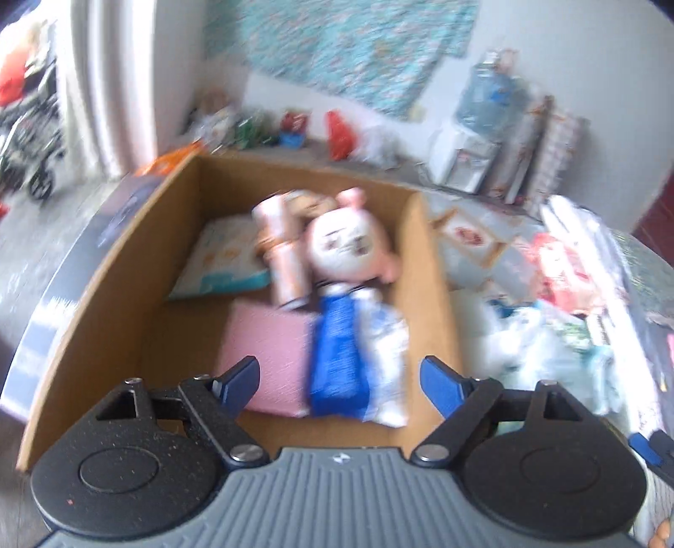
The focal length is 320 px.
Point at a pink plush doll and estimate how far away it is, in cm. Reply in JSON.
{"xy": [347, 242], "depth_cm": 35.2}
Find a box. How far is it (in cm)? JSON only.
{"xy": [125, 331], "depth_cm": 23.8}
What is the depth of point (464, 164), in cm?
158.0
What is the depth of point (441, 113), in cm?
158.8
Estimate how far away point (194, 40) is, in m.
1.12
